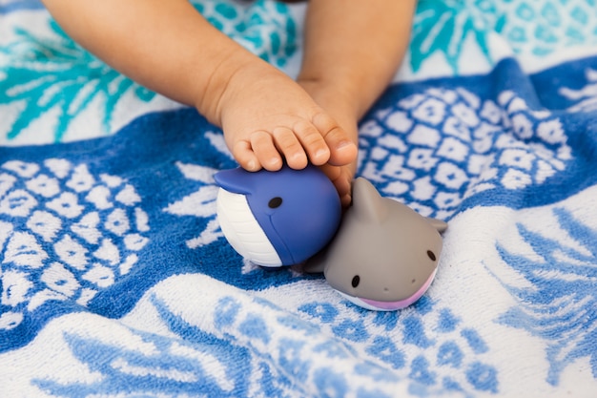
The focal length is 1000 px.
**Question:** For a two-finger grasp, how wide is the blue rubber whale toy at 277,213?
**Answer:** 6.1 centimetres

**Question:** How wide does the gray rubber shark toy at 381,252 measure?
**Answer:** 7.4 centimetres

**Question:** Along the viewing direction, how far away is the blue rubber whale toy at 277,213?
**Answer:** 49.4 centimetres

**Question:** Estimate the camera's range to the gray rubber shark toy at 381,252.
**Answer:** 49.6 centimetres

